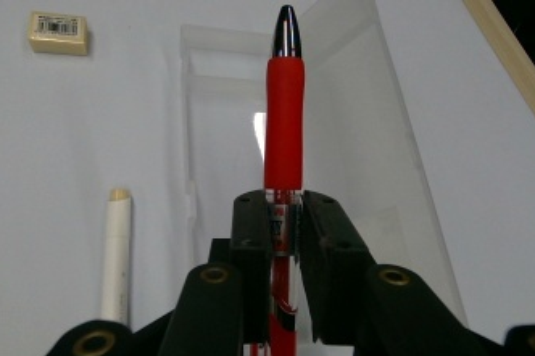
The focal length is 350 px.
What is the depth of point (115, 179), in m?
0.210
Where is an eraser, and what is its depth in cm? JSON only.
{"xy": [57, 31], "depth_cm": 21.9}
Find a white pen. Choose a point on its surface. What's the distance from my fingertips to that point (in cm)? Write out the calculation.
Where the fingertips would meet: at (275, 213), depth ~ 11.2 cm
White pen: at (118, 215), depth ~ 19.3 cm
Forward = object depth - fingertip depth = 19.3 - 11.2 = 8.1 cm
Right of the fingertips ~ -8.0 cm
Down from the fingertips ~ 0.6 cm
Total distance = sqrt(forward**2 + right**2 + down**2) = sqrt(8.1**2 + (-8.0)**2 + 0.6**2) = 11.4 cm
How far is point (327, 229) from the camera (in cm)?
7.7
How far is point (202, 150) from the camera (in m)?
0.231
